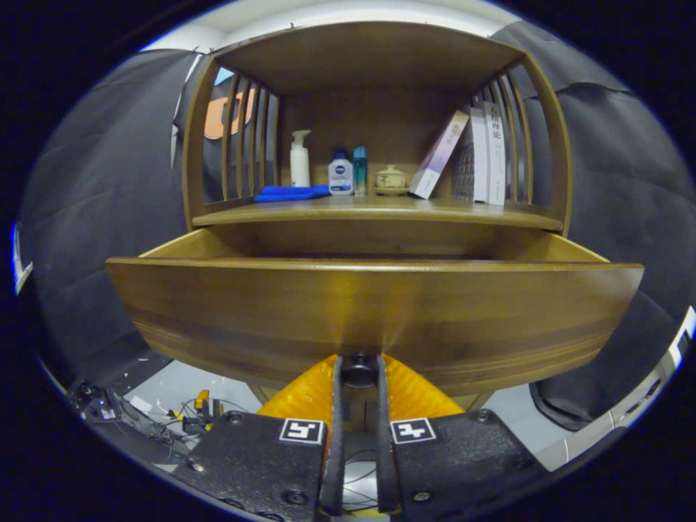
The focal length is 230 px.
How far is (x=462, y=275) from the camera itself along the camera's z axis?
0.380 feet

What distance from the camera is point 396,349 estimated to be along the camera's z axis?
0.458ft

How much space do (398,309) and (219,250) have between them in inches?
12.25

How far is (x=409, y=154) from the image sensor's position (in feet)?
1.75

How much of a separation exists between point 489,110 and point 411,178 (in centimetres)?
30.2

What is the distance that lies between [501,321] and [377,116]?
616mm

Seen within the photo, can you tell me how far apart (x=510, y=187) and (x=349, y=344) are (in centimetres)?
44.3

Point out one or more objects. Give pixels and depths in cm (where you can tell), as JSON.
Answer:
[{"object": "small blue-capped bottle", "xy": [340, 175], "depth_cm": 55.0}, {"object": "small ceramic pot", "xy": [390, 179], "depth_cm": 49.8}, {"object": "small dark drawer knob", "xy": [359, 364]}, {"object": "blue cloth", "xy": [291, 193], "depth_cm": 47.1}, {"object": "wooden drawer", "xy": [368, 312], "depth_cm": 13.1}, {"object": "white pump bottle", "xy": [299, 159], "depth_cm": 50.5}]

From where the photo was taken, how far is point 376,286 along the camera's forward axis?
125 mm

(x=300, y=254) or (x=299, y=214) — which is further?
(x=300, y=254)

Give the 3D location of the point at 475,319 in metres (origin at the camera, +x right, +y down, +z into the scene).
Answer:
(0.078, 0.041, 0.125)

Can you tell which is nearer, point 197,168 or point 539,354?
point 539,354

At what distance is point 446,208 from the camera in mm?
284

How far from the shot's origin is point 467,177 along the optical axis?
1.402 ft

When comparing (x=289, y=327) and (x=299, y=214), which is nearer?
(x=289, y=327)

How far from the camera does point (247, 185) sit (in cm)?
46.2

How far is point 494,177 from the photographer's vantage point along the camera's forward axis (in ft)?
1.23

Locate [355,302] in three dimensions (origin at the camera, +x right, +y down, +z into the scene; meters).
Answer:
(0.004, 0.027, 0.130)
